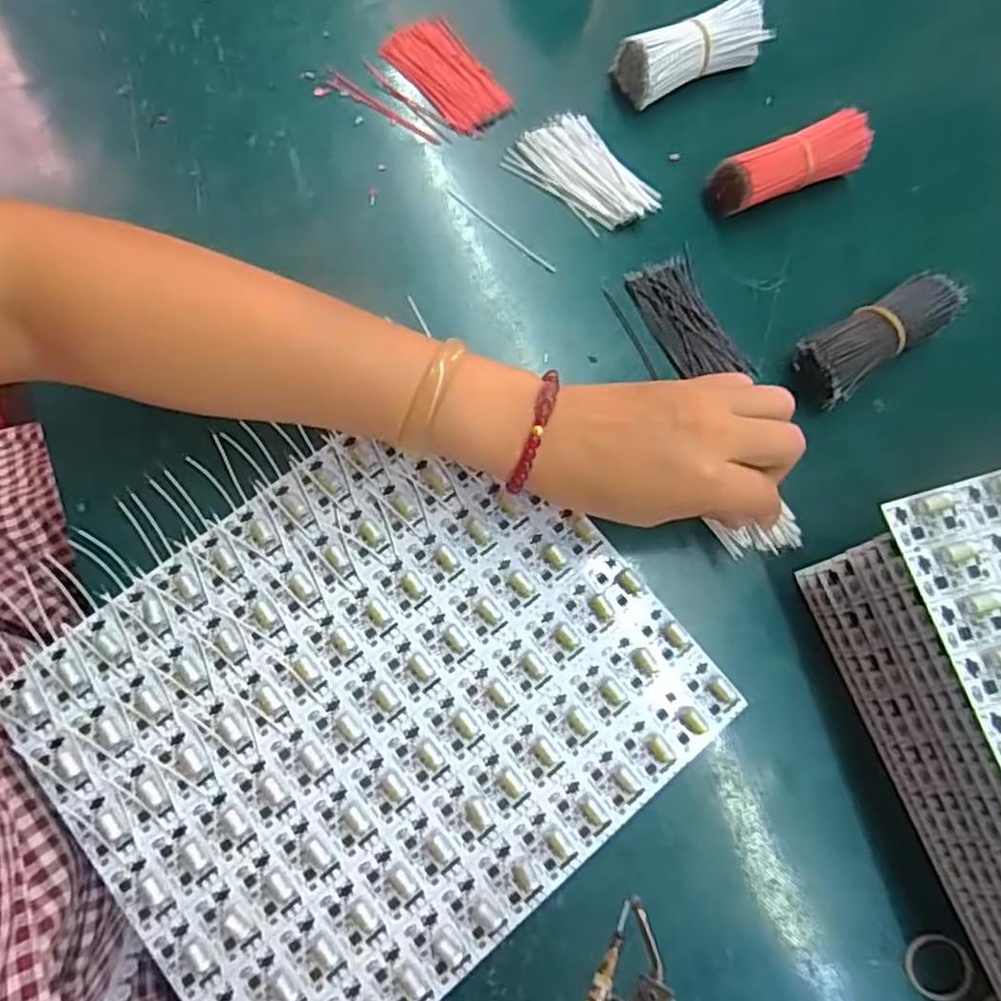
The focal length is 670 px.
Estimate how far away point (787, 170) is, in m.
0.387
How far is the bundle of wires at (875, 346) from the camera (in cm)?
37.6
